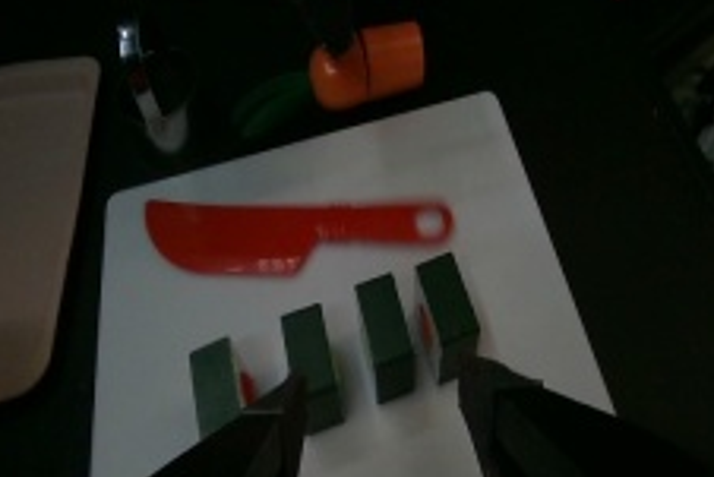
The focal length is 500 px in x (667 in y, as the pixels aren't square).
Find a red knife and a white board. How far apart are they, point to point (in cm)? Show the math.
Red knife: pixel (285, 232), depth ≈ 31.1 cm
White board: pixel (570, 311), depth ≈ 28.5 cm
Gap across the image ≈ 17.3 cm
Depth gap = 31.1 - 28.5 = 2.6 cm
Straight-line distance = √(gap across the image² + depth gap²) = √(17.3² + 2.6²) = 17.5 cm
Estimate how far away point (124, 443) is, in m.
0.27
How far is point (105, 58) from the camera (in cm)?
38.3
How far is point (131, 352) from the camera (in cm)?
29.0
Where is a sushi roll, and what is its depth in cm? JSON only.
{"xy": [314, 358], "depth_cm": 23.7}
